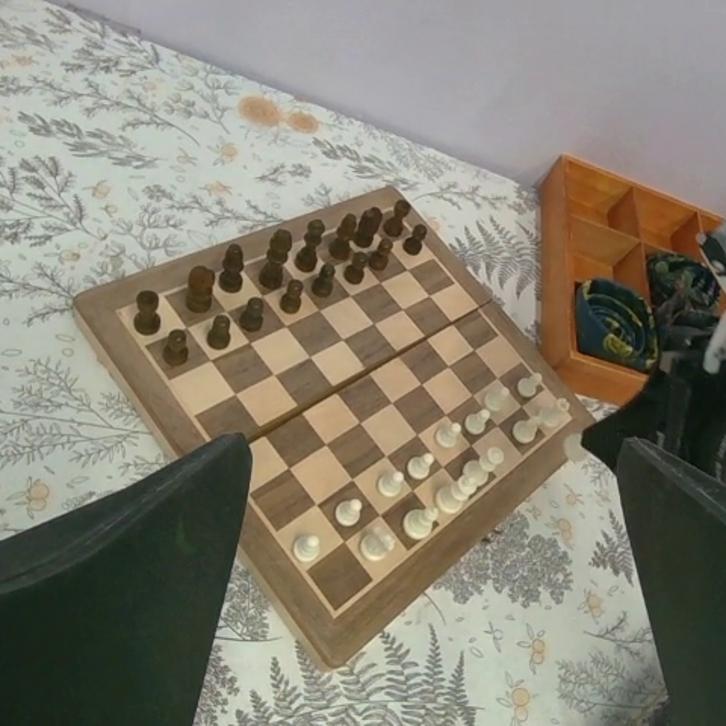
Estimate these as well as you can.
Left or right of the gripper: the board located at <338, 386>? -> Left, no doubt.
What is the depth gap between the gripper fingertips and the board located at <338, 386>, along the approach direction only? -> Estimated 21.0 centimeters.
